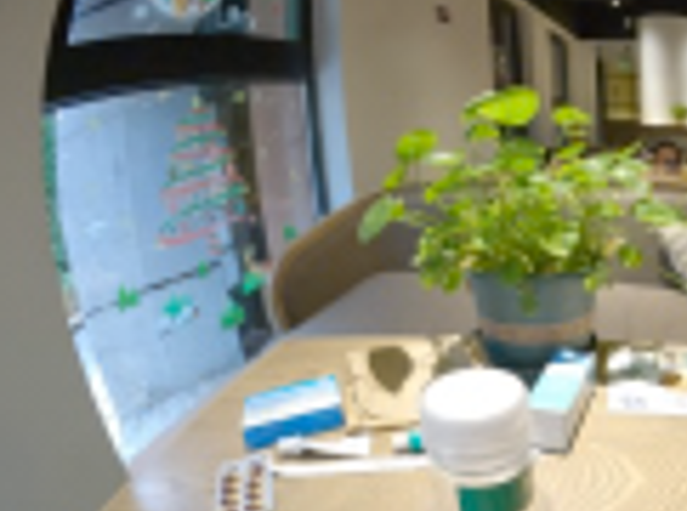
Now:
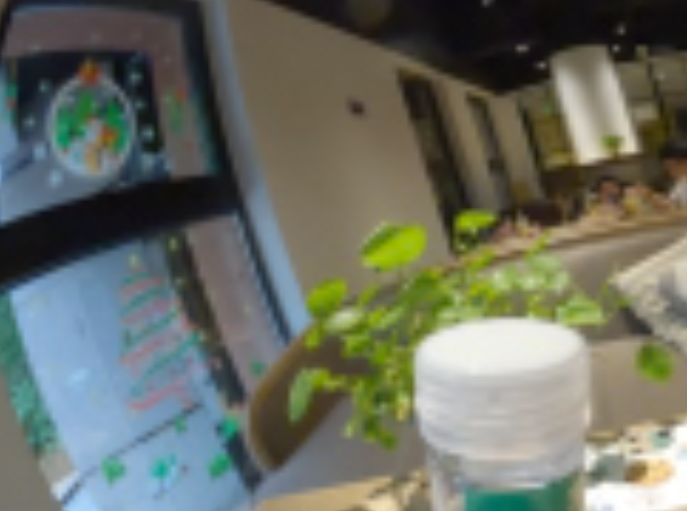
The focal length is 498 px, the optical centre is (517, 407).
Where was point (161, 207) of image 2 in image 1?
[236, 59]
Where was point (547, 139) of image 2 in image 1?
[616, 93]
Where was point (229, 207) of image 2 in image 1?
[300, 75]
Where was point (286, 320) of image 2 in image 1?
[328, 196]
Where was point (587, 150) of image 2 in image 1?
[654, 113]
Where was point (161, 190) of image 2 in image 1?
[240, 44]
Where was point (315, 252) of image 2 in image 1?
[371, 137]
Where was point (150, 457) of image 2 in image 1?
[166, 293]
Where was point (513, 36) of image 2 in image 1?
out of view
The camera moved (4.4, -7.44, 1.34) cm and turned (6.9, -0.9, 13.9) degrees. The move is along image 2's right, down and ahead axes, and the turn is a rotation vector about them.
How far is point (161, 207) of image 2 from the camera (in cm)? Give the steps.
Same point in image 1: (236, 59)
Lens distortion: too large to triangulate
Depth by eye ≈ 111.9 cm
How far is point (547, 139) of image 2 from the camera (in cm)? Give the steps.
Same point in image 1: (616, 93)
Lens distortion: too large to triangulate
Depth by eye ≈ 575.1 cm
